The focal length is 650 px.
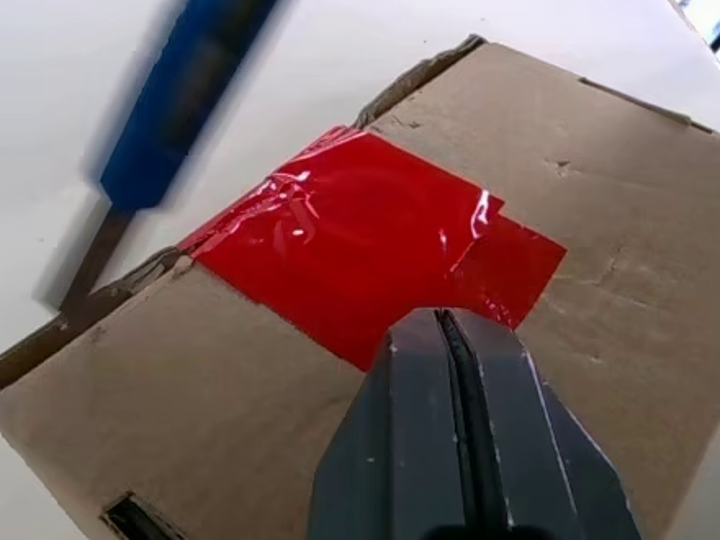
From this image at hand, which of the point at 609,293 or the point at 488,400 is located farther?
the point at 609,293

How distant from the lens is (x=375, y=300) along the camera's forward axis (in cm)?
10.8

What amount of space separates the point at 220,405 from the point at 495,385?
0.041 meters

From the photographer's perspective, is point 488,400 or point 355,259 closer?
point 488,400

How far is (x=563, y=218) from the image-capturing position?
123 mm

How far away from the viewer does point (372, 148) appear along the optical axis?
13.4cm

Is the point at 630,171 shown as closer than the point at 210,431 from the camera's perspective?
No

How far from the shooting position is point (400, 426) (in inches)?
2.55

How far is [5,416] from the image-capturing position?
101mm

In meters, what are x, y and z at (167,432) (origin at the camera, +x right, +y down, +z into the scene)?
(-0.027, 0.023, 0.091)

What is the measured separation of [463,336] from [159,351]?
0.046 m

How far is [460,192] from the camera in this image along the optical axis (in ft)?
0.414

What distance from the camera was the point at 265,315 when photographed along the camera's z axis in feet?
0.346

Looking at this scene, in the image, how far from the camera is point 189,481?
0.085 m

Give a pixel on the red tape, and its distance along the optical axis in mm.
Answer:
(367, 244), 116 mm

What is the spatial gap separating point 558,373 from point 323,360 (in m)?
0.037

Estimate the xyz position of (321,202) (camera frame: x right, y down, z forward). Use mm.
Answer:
(-7, -13, 123)
